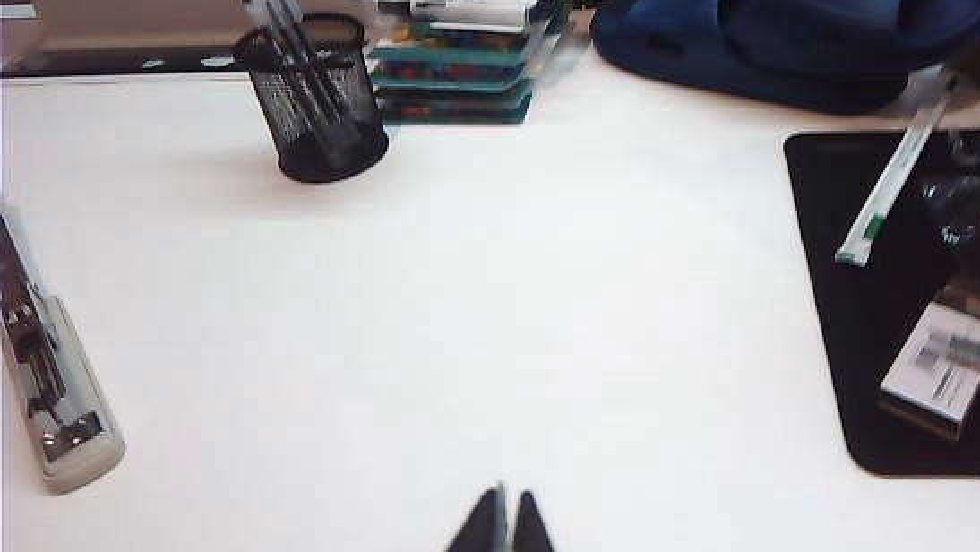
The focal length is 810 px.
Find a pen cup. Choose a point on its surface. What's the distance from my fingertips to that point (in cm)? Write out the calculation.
Where the fingertips would meet: pixel (507, 511), depth ≈ 9.6 cm
Pen cup: pixel (316, 99), depth ≈ 57.2 cm
Ahead = object depth − fingertip depth = 57.2 − 9.6 = 47.6 cm
Right of the fingertips ≈ -17.9 cm
Down from the fingertips ≈ -10.4 cm
Straight-line distance = √(ahead² + right² + down²) = √(47.6² + (-17.9)² + (-10.4)²) = 51.9 cm
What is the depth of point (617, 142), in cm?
61.5
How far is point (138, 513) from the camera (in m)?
0.391
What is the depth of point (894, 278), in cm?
46.9
